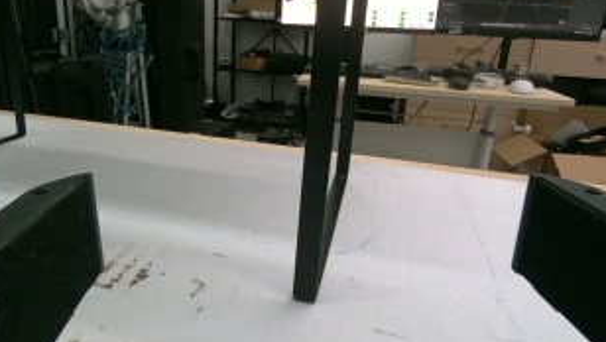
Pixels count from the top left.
| the spot at (166, 325) depth (inches) | 7.7 |
| the spot at (313, 327) depth (inches) | 8.1 |
| the spot at (477, 81) depth (inches) | 54.2 |
| the spot at (140, 168) depth (inches) | 15.3 |
| the spot at (260, 95) depth (inches) | 132.8 |
| the spot at (516, 134) depth (inches) | 92.1 |
| the spot at (260, 95) / the spot at (477, 81) distance (inches) | 86.8 |
